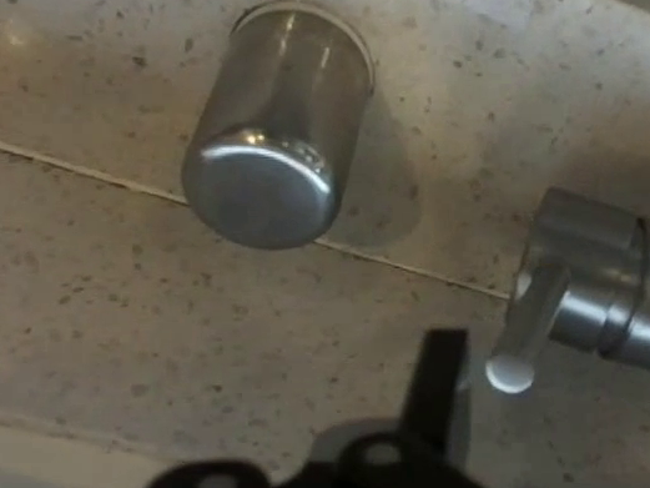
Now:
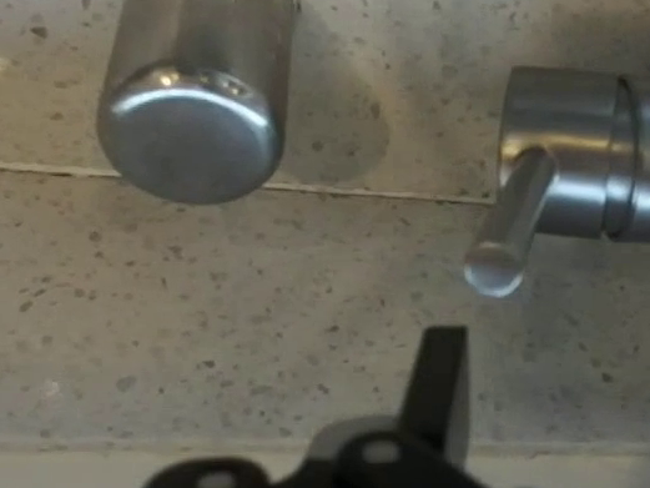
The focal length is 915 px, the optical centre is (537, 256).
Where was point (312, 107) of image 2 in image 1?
[359, 177]
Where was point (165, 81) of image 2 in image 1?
[251, 139]
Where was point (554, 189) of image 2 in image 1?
[564, 303]
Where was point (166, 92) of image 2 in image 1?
[252, 150]
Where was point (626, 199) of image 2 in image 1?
[624, 324]
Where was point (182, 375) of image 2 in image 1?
[191, 393]
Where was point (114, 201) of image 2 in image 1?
[161, 220]
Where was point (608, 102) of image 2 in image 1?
[625, 238]
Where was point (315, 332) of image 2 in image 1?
[316, 379]
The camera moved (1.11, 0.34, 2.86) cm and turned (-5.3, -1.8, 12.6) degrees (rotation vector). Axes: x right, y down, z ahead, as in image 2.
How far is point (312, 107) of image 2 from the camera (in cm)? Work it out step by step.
Match in image 1: (359, 177)
Lens distortion: small
With the camera's turn undone = (359, 177) rotated by (5.3, 1.8, -12.6) degrees = (365, 130)
Disparity in x = 365 - 312 = 53 px
Pixels from centre = 365 - 537 = -172 px
Depth = (focal length * move right - pixels from centre * move ahead) / disparity = (915 * 1.11 - (-172) * 2.86) / 53 = (1015.65 - (-491.92)) / 53 = 1507.57 / 53 = 28.4 cm
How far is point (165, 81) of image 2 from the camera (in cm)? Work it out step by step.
Match in image 1: (251, 139)
Lens distortion: small
With the camera's turn undone = (251, 139) rotated by (5.3, 1.8, -12.6) degrees = (251, 117)
Disparity in x = 251 - 165 = 86 px
Pixels from centre = 251 - 537 = -286 px
Depth = (focal length * move right - pixels from centre * move ahead) / disparity = (915 * 1.11 - (-286) * 2.86) / 86 = (1015.65 - (-817.96)) / 86 = 1833.61 / 86 = 21.3 cm
